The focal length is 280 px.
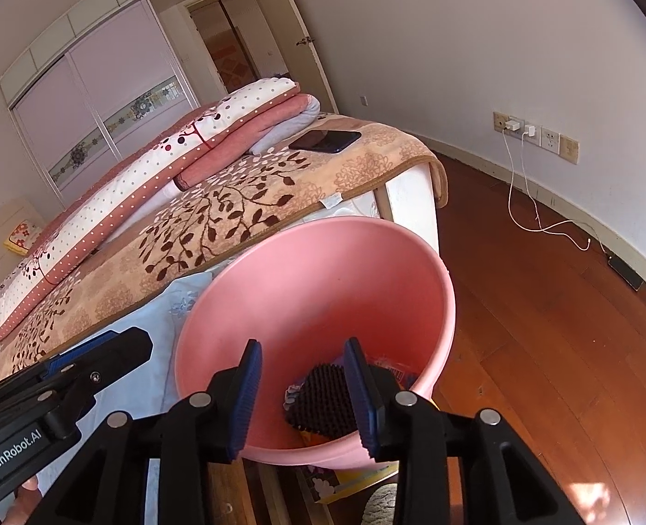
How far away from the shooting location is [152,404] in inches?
7.92

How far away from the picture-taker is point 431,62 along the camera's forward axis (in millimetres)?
1070

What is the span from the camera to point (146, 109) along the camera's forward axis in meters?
1.869

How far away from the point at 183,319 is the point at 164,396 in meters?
0.098

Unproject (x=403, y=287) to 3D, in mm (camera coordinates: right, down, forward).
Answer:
(72, 21, 245)

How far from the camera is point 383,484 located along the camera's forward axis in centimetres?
43.3

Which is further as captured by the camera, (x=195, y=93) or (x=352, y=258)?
(x=195, y=93)

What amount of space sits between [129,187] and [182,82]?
2.072 meters

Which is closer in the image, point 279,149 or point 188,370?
point 188,370

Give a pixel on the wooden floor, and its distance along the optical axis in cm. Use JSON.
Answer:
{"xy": [538, 331], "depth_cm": 56.1}

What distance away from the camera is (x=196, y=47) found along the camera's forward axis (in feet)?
6.866

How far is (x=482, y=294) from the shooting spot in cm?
71.1

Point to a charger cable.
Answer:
(541, 228)

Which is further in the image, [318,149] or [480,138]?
[480,138]

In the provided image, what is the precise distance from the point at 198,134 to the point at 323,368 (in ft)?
1.726

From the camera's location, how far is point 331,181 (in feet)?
1.412

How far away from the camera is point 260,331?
0.298 m

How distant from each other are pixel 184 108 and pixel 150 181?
204.3 centimetres

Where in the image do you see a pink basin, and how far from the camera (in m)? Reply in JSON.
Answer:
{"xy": [399, 258], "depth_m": 0.236}

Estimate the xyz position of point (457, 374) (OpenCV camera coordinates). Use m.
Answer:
(0.317, 0.255, 0.575)
